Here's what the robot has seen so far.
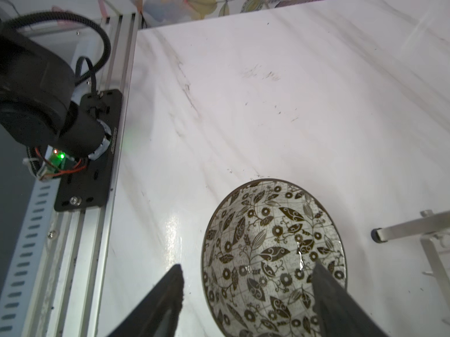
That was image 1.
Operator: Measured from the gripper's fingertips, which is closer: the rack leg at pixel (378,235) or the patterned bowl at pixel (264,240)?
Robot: The patterned bowl.
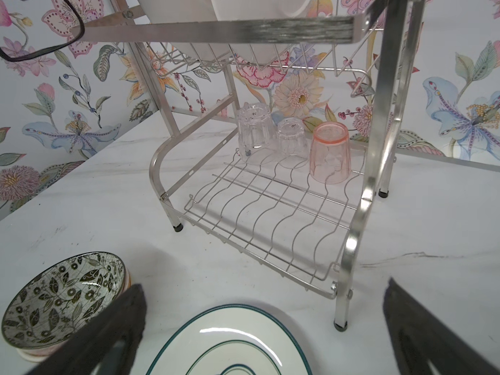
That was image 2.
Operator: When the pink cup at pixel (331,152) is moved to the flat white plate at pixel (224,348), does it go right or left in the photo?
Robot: Left.
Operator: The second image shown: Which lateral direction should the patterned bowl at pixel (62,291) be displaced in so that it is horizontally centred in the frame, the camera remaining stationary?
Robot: Right.
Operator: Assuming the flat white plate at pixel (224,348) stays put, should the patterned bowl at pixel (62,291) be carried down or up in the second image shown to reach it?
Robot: Down.
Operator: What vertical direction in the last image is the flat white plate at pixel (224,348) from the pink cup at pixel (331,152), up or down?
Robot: Down.
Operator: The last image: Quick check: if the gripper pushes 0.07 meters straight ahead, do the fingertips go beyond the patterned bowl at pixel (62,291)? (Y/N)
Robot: N.
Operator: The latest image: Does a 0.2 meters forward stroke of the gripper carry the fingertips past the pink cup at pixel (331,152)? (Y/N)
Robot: N.
